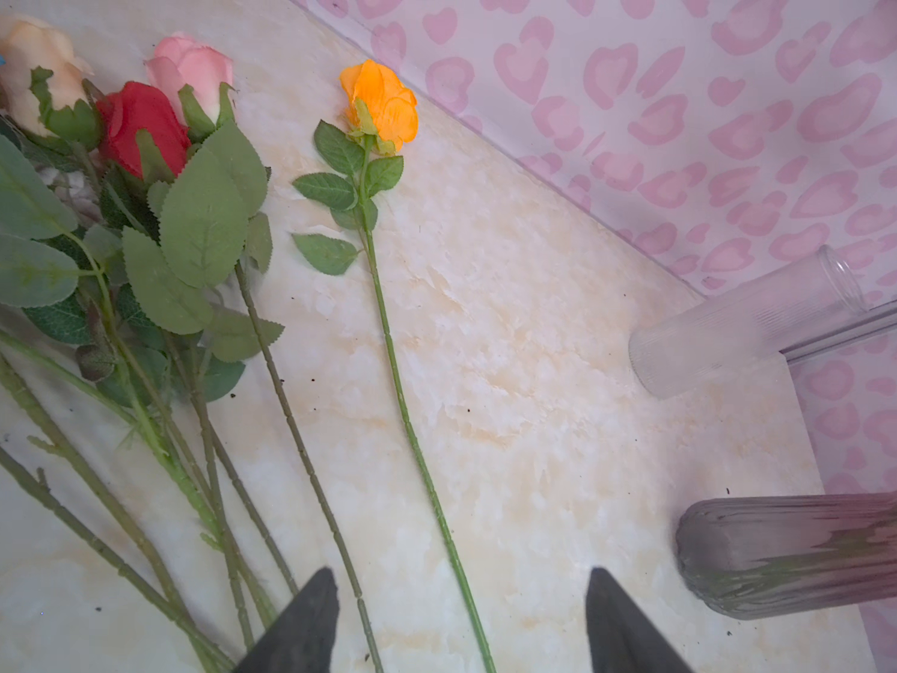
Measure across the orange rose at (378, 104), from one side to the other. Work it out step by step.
Actual size: about 5.9 cm
Opposite edges: (354, 127), (401, 83)
Size in pixels = sqrt((401 - 354)^2 + (127 - 83)^2) = 64 px
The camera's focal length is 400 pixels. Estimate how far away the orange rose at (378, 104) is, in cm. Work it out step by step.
Distance = focal length * actual size / size in pixels = 400 * 5.9 / 64 = 36.9 cm
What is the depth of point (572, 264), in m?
0.502
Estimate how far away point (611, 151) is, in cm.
52.9
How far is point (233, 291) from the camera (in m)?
0.276
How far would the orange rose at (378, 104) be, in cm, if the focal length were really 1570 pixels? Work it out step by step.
Distance = focal length * actual size / size in pixels = 1570 * 5.9 / 64 = 144.7 cm
